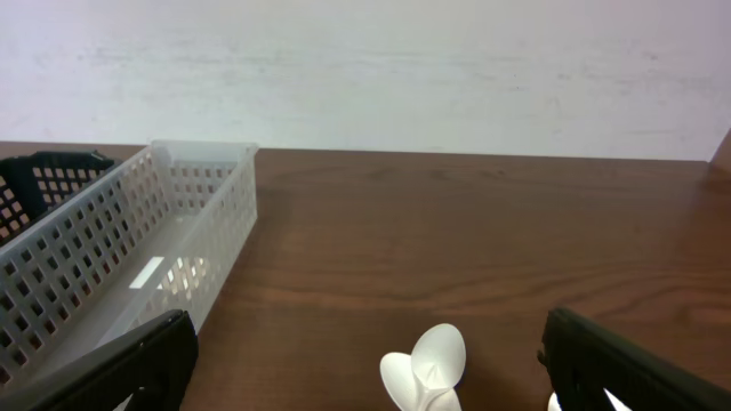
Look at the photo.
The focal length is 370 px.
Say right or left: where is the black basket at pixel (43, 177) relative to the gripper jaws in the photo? Left
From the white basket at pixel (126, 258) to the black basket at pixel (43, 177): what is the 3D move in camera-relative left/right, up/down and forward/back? Left by 4.0 inches, up by 3.2 inches, forward by 0.9 inches
